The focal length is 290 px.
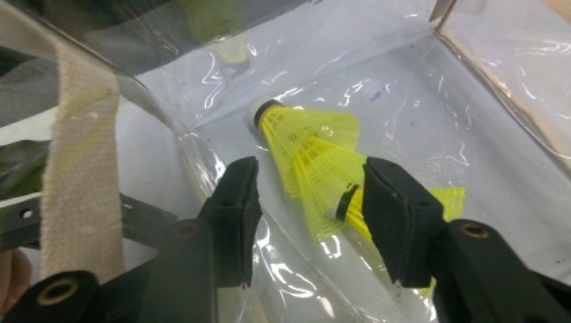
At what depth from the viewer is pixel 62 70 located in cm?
7.0

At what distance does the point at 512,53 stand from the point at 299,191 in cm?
22.1

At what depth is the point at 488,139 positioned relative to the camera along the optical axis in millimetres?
219

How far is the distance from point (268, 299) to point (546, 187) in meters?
0.205

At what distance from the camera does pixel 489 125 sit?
223mm

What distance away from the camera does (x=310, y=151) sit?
18.0cm

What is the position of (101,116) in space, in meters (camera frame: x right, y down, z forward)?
(-0.054, -0.013, 0.086)

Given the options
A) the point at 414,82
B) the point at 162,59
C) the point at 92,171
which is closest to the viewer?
the point at 92,171

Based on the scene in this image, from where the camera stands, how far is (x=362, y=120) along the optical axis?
233 mm

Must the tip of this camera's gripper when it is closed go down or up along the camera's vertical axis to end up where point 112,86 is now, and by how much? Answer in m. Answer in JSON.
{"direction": "up", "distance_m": 0.030}

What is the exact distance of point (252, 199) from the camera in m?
0.083

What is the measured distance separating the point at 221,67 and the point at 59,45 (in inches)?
8.11

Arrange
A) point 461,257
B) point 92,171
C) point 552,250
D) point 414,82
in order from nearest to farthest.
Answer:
point 461,257
point 92,171
point 552,250
point 414,82

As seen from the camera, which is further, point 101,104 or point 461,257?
point 101,104

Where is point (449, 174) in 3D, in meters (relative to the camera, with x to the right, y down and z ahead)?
(0.119, 0.010, 0.211)

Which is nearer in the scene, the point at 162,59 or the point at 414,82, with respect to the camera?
the point at 414,82

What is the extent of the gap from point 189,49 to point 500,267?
0.950 feet

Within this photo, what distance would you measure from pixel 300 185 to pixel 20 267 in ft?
0.494

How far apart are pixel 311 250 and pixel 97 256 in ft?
0.449

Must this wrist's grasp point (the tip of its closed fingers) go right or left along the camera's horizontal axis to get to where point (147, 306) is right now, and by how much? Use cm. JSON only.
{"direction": "left", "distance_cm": 3.2}

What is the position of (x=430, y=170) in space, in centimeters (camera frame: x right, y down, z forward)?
(10.6, 0.7, 21.3)

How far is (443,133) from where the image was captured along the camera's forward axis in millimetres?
223

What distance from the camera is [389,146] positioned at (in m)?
0.223

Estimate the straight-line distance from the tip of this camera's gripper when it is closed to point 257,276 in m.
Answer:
0.110

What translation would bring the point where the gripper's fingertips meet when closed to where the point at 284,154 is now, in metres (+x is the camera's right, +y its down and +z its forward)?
(-0.009, -0.011, 0.077)

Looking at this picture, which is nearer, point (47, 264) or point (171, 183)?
point (47, 264)

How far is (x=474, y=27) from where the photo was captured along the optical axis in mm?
255
